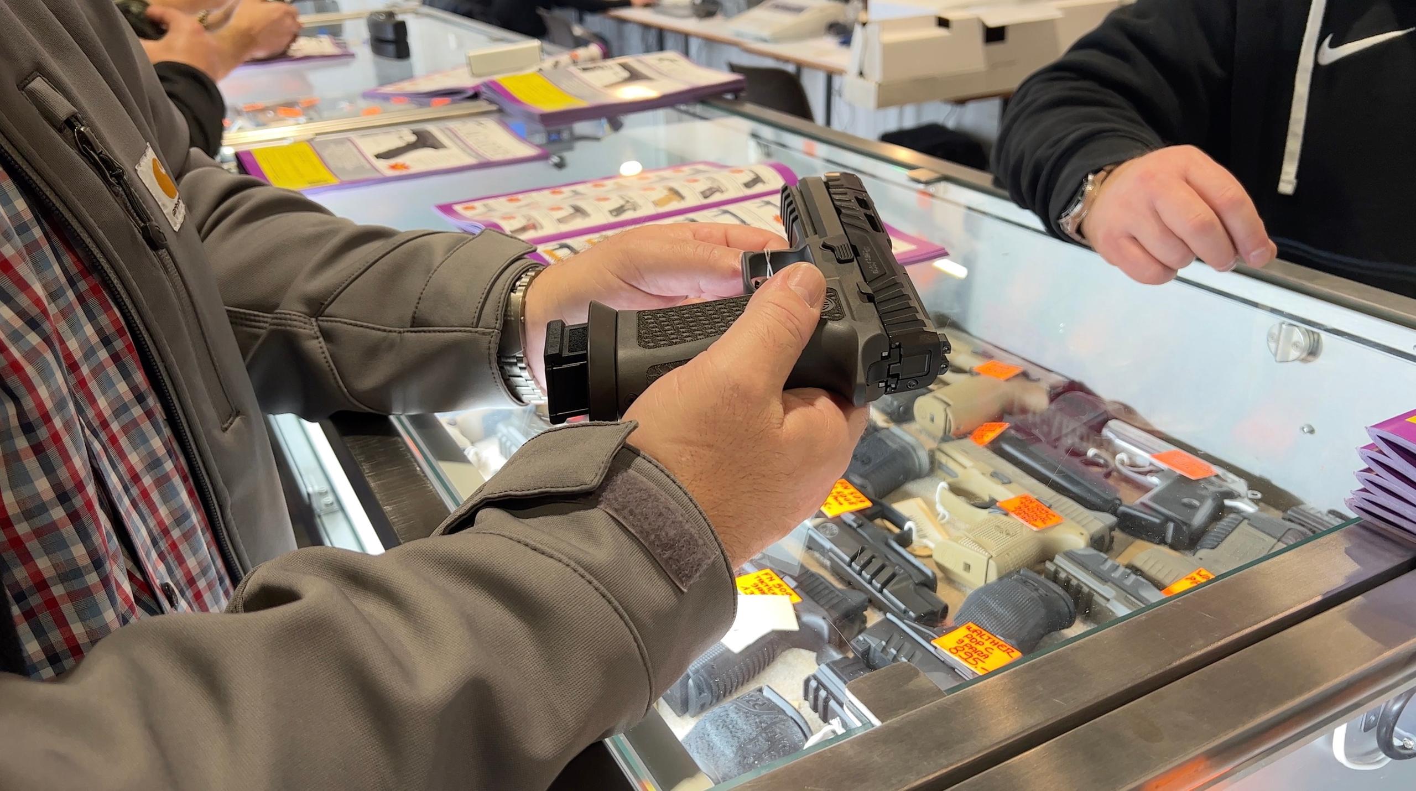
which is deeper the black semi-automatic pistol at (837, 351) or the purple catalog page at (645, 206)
The purple catalog page, by depth.
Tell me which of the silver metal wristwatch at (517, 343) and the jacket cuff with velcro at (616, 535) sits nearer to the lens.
The closer one is the jacket cuff with velcro.
